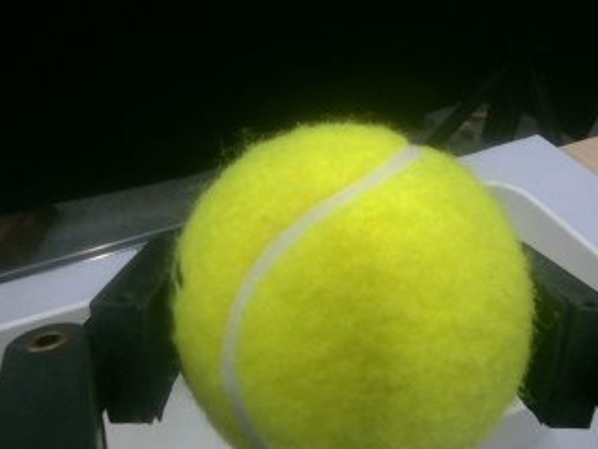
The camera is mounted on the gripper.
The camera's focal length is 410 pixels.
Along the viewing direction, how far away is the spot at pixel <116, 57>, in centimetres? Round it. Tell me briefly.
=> It's roughly 90 centimetres from the lens.
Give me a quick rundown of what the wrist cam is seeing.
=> A fuzzy yellow-green tennis ball with a pale curved seam fills much of the view, sitting between two dark gripper fingers. Behind and below it is a white tray or container with a raised rim on a pale surface. The background is mostly black, with a few dim objects that are hard to make out.
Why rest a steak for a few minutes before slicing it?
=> Resting helps the meat hold on to its juices so less runs out when you cut it.
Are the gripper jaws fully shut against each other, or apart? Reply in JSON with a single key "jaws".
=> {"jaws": "apart"}
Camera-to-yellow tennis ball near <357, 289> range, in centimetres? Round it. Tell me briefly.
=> Its depth is about 6 centimetres.
